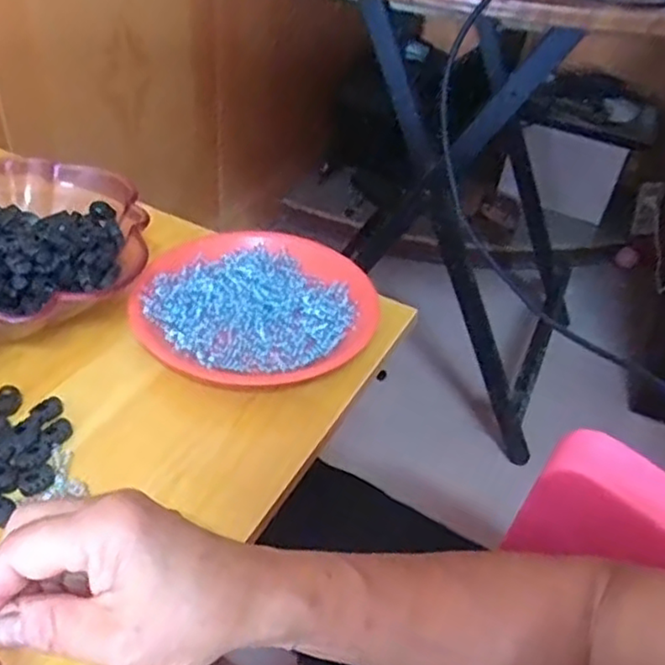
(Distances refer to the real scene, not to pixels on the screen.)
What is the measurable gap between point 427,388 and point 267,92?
724mm

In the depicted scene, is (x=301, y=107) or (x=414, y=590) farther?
(x=301, y=107)

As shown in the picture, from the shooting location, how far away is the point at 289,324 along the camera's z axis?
0.544m

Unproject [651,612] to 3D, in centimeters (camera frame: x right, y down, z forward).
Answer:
(14.5, 12.7, 30.5)

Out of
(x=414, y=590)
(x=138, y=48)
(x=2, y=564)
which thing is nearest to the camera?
(x=2, y=564)

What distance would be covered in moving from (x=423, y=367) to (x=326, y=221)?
0.546 meters

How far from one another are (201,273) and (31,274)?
0.448 ft

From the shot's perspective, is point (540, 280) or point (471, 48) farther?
point (540, 280)

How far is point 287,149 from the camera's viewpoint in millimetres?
1542

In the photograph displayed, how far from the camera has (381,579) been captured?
0.310 m

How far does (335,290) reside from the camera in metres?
0.574

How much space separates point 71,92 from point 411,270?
2.385 feet

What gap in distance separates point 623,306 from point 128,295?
4.181ft

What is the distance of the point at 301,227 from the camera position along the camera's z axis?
1654 millimetres

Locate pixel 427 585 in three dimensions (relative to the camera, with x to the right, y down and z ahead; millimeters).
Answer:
(45, 121, 320)

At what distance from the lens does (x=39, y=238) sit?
0.517 metres

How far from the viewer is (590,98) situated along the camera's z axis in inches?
56.13

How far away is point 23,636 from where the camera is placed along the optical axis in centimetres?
25.8

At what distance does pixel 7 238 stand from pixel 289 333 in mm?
225

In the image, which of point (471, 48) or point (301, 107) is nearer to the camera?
point (471, 48)

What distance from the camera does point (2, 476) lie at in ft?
1.373

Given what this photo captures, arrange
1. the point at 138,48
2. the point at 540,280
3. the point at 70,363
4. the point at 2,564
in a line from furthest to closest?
the point at 540,280, the point at 138,48, the point at 70,363, the point at 2,564

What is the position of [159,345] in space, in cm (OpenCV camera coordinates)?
(-12.9, 1.0, 50.2)
